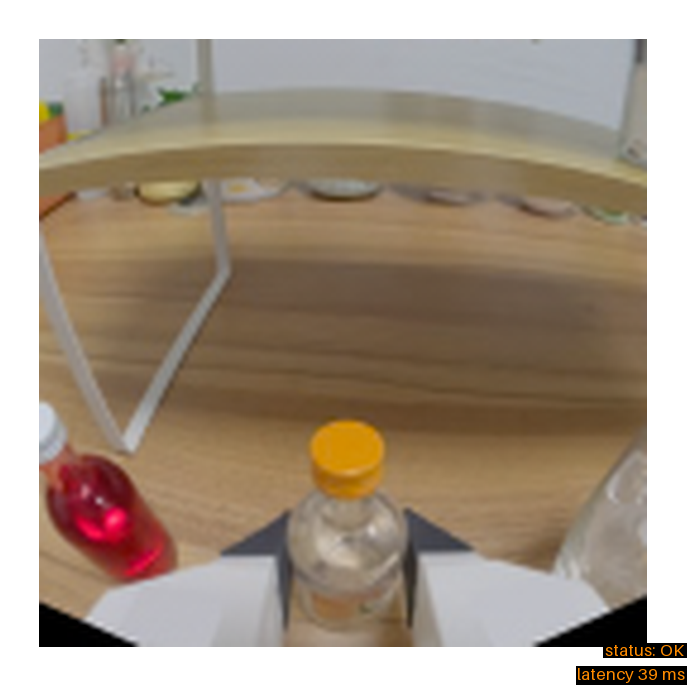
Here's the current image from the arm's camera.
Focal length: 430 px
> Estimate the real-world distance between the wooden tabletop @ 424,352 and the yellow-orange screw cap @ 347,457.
0.194 meters
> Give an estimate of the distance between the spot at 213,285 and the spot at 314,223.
0.167 meters
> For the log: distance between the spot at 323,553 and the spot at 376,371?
0.166 meters
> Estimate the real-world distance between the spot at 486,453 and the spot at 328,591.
0.135 meters
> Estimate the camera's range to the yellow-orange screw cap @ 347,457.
0.095 meters
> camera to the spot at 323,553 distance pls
0.106 meters
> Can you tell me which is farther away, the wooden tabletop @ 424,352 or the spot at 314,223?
The spot at 314,223
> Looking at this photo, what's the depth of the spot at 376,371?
0.265 meters
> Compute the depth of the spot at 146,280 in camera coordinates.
0.351 meters
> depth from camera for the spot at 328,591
0.108 meters
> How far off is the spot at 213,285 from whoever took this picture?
0.333 meters
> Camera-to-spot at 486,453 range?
0.215 meters
